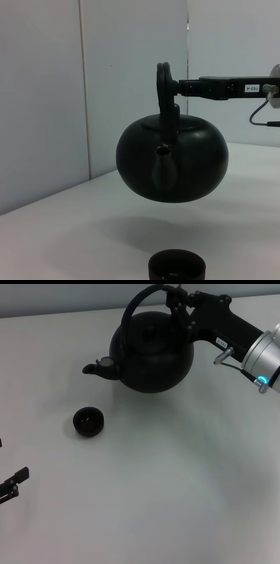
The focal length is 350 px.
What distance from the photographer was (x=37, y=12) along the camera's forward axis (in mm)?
526

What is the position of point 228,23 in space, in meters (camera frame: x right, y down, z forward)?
(0.206, -0.272, 0.842)

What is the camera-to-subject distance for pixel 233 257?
0.379 metres

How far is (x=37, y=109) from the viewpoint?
0.545 metres

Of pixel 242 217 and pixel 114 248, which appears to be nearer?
pixel 114 248

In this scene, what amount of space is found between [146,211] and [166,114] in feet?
0.661

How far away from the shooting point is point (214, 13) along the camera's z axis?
0.855 m

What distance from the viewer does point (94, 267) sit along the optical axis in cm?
36.9

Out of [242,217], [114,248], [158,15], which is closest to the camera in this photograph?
[114,248]

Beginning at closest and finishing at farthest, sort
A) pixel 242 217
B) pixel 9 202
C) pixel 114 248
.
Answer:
pixel 114 248 → pixel 242 217 → pixel 9 202

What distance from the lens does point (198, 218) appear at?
47.4 cm

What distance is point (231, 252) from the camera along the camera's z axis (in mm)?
389

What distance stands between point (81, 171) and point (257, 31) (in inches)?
19.89

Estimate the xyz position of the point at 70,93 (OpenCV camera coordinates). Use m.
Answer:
(-0.117, -0.078, 0.595)

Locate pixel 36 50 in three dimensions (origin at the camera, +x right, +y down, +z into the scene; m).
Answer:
(-0.156, -0.133, 0.531)

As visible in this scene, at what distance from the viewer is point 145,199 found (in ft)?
1.797

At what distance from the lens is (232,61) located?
2.804ft

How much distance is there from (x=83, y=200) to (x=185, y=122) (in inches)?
10.23

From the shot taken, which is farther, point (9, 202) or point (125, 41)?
point (125, 41)

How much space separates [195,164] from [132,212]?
186mm

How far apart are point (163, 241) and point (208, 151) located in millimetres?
130

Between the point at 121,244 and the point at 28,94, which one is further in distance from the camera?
the point at 28,94

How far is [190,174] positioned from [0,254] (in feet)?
0.772
